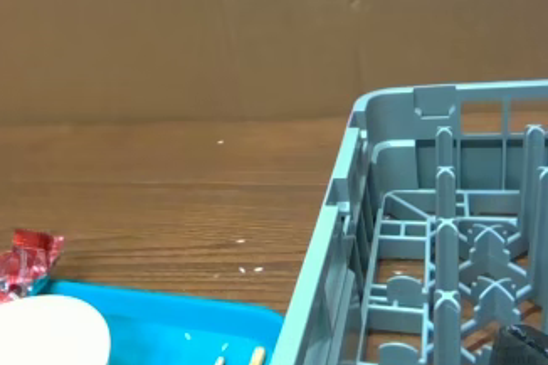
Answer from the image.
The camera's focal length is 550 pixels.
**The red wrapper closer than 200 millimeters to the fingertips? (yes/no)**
no

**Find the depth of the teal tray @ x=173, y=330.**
~363 millimeters

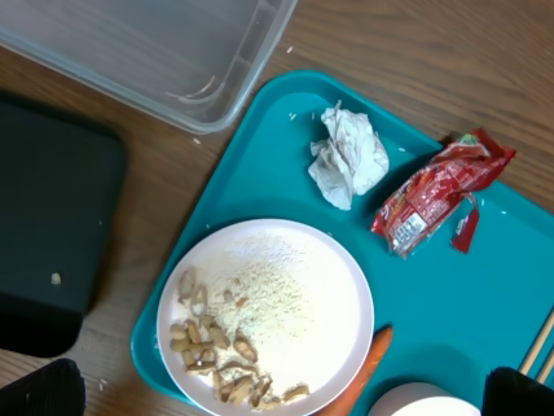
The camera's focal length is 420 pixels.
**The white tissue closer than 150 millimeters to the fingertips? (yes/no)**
no

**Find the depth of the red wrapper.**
~353 millimeters

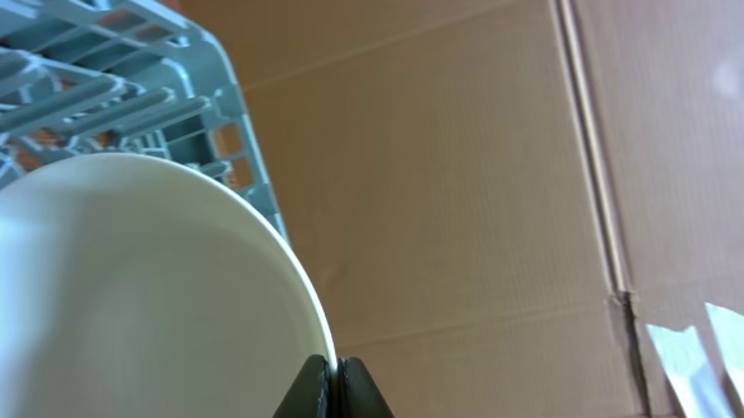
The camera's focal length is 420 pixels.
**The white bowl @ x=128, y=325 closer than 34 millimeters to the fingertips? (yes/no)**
no

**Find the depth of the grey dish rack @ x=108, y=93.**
~216 millimeters

